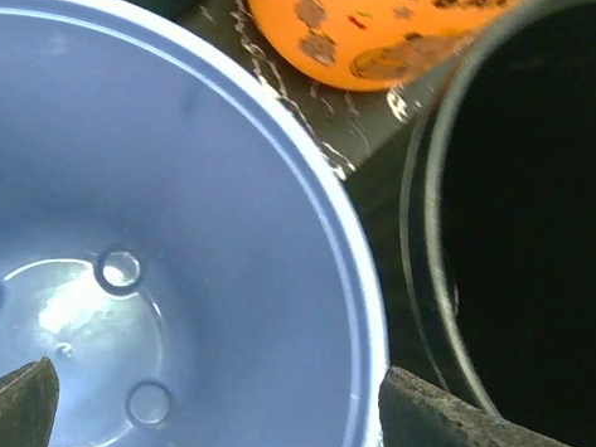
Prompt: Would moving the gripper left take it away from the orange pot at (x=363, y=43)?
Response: Yes.

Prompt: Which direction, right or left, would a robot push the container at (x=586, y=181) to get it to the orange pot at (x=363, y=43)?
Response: Left.

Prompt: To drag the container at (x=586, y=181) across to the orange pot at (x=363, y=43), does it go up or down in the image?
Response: Up.

